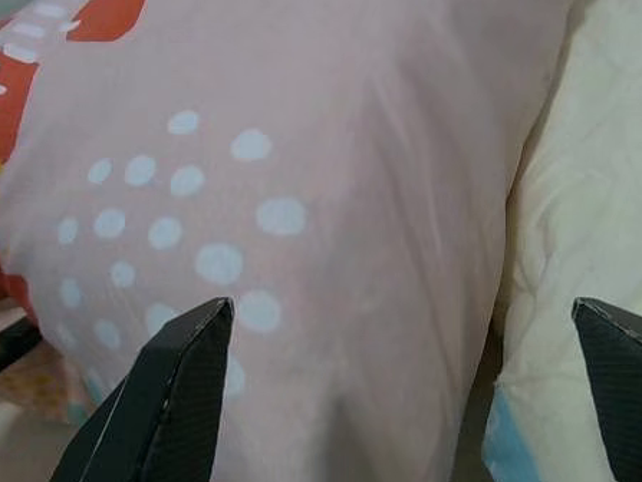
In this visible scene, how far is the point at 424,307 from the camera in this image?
18.3 centimetres

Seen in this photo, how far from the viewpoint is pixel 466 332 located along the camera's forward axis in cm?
19.6

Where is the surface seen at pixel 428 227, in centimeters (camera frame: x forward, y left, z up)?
(18.5, -3.5, 0.4)

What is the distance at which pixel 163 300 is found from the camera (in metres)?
0.185

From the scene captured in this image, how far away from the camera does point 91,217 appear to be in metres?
0.212

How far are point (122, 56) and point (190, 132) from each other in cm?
7.0

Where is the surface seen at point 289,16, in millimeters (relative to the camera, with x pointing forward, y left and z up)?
(218, 12, 84)

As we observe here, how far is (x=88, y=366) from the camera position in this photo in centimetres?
22.0

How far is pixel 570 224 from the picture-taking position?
214mm

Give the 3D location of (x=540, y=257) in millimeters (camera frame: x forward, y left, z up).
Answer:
(212, -82, -6)

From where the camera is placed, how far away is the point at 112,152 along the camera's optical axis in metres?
0.221

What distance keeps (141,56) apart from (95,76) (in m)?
0.024

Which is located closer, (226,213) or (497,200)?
(226,213)

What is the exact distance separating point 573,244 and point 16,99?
9.88 inches

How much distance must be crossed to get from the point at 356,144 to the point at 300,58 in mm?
42

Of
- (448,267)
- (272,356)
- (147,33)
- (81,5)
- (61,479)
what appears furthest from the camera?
(81,5)

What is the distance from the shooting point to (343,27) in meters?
0.207

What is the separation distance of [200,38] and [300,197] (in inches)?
3.66

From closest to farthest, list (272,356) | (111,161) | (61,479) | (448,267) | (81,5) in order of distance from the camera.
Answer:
(61,479)
(272,356)
(448,267)
(111,161)
(81,5)

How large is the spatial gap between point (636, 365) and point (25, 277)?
0.220m

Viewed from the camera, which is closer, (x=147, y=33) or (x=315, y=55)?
(x=315, y=55)

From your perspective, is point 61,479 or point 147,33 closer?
point 61,479

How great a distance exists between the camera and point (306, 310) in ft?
0.550
